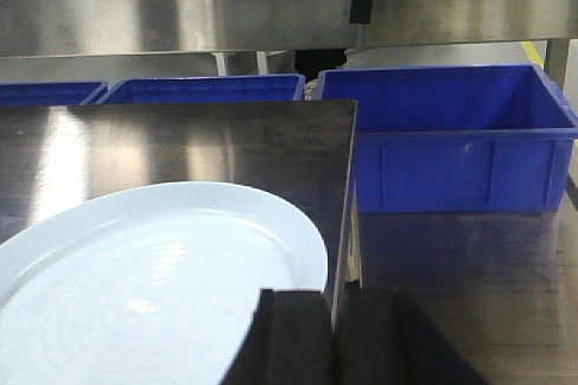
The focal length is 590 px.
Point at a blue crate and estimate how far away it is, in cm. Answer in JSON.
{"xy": [456, 138], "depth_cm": 104.0}
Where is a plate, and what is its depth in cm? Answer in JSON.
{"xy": [102, 323], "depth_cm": 29.8}
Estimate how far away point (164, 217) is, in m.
0.366
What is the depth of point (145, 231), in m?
0.359
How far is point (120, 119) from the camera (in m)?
0.525
